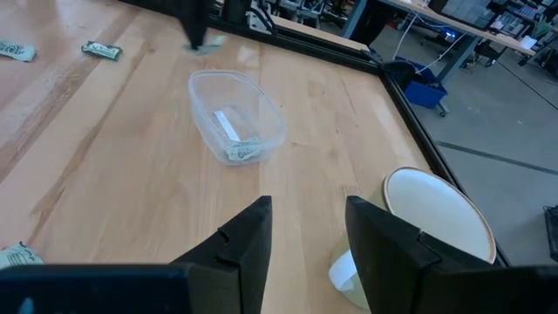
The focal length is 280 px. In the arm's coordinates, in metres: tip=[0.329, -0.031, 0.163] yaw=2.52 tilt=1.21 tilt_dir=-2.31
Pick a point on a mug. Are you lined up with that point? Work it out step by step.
Mug: at (440, 219)
Going straight down, the gripper lands: below the image
Offset right in the image ≈ 0.135 m
Offset up in the image ≈ 0.059 m
Image right, in the arm's axes = (cos(yaw), sin(yaw)) = (cos(2.52), sin(2.52)) = (-0.813, 0.582)
Image up, in the arm's axes = (-sin(yaw), cos(yaw)) = (-0.582, -0.813)
Move = offset right × image right + offset up × image up = 0.135 × (-0.813, 0.582) + 0.059 × (-0.582, -0.813) = (-0.144, 0.031) m
Target = tip + move = (0.329, -0.031) + (-0.144, 0.031) = (0.185, 0.000) m
Length of the move = √((-0.144)² + 0.031²) = 0.147 m
Lined up (within 0.02 m)? 0.147 ≥ 0.02, so no
